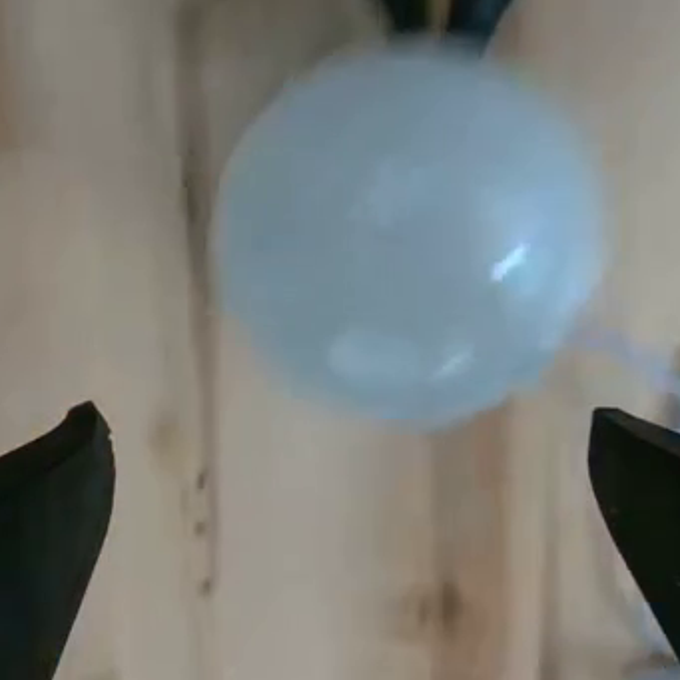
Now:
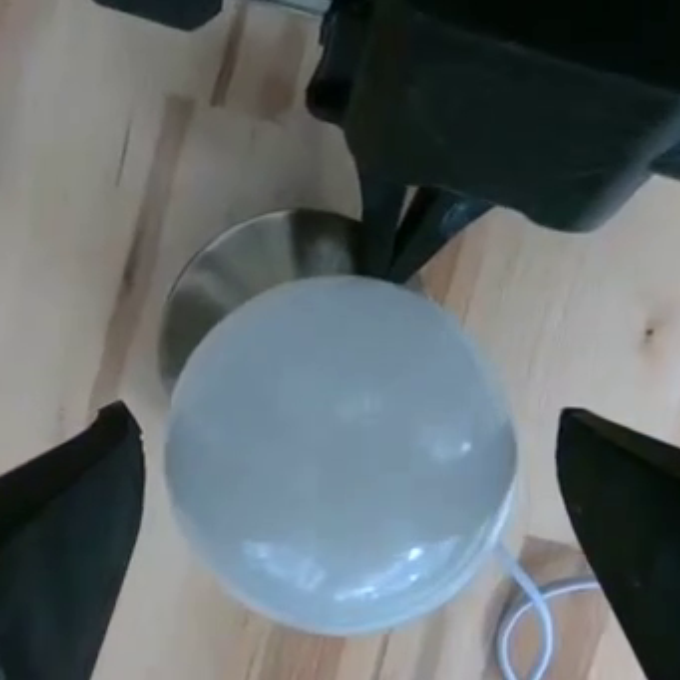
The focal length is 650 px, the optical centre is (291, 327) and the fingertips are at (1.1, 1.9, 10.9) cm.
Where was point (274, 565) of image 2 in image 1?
[354, 368]
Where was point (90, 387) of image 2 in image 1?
[187, 321]
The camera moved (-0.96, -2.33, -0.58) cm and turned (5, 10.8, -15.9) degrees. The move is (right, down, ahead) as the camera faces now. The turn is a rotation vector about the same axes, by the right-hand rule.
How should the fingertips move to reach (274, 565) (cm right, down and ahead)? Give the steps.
Same point in image 1: (354, 368)
Lens distortion: small
Without the rotation = (354, 368) rotated by (-5, -10.8, 15.9) degrees = (211, 424)
Parallax in y = 424 - 565 = -141 px
Pixels from centre = 424 - 327 = 97 px
Depth = (focal length * move down - pixels from centre * move ahead) / parallax = (650 * (-2.33) - 97 * (-0.58)) / (-141) = (-1514.5 - (-56.26)) / (-141) = -1458.24 / (-141) = 10.3 cm
Right of the camera = (x - centre x) * depth / focal length = (274 - 291) * 10.3 / 650 = -0.3 cm
Down from the camera = (y - centre y) * depth / focal length = (565 - 327) * 10.3 / 650 = 3.8 cm
Offset = (right, down, depth) - fingertips = (-0.3, 3.8, 10.3) - (1.1, 1.9, 10.9) = (-1.4, 1.9, -0.6) cm
Between the fingers? maybe
